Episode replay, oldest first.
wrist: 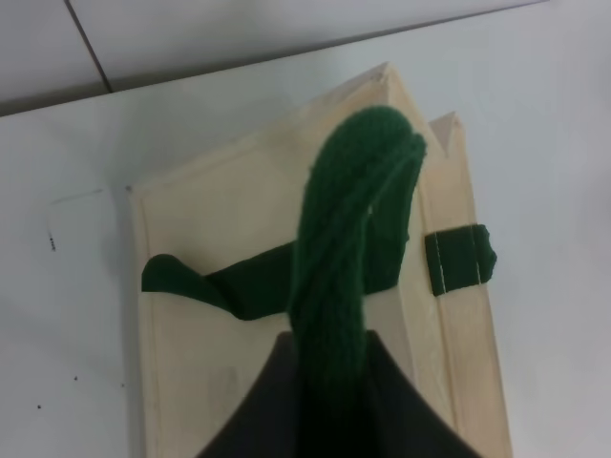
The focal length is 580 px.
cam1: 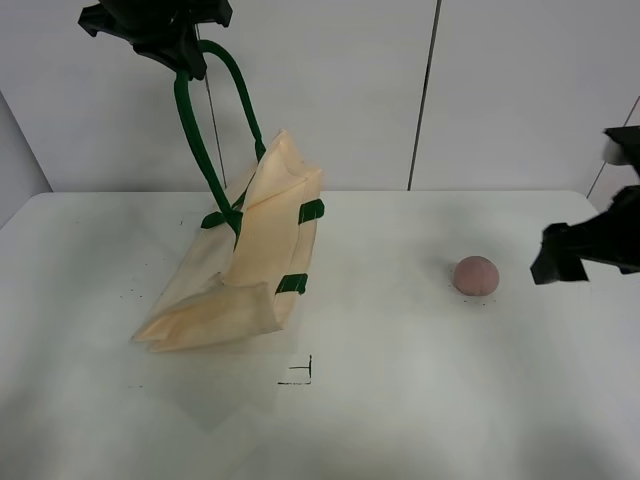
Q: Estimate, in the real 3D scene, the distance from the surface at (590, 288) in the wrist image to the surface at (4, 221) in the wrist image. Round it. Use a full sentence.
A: The surface at (590, 288) in the wrist image and the surface at (4, 221) in the wrist image sit about 46 centimeters from each other.
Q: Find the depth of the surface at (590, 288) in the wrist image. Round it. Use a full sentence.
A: The range from the camera to the surface at (590, 288) in the wrist image is 47 centimeters.
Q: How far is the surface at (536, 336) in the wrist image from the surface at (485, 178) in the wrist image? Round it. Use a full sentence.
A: Going straight from the surface at (536, 336) in the wrist image to the surface at (485, 178) in the wrist image covers 13 centimeters.
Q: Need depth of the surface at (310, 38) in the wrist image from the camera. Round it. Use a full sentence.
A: Looking through the camera, the surface at (310, 38) in the wrist image is about 52 centimeters away.
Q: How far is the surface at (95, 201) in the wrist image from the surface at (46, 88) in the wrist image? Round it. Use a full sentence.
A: In the real scene, the surface at (95, 201) in the wrist image and the surface at (46, 88) in the wrist image are separated by 12 centimeters, point to point.
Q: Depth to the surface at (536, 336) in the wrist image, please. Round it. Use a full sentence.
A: From where the picture was taken, the surface at (536, 336) in the wrist image is about 46 centimeters away.
